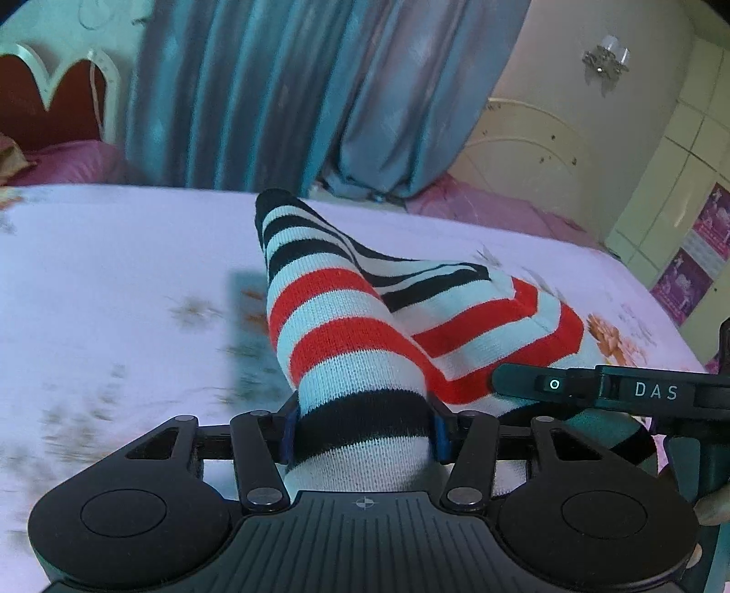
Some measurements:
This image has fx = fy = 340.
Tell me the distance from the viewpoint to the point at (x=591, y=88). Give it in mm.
Maybe 1301 millimeters.
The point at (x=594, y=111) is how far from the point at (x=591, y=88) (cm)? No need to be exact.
Around 16 centimeters.
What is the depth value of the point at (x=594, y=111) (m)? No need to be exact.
I'd estimate 1.41 meters.
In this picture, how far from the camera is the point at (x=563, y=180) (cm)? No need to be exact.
The camera is 172 centimeters from the point at (x=563, y=180).
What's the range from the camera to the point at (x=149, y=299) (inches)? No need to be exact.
It's about 10 inches away.
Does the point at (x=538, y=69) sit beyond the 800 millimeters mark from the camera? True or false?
True
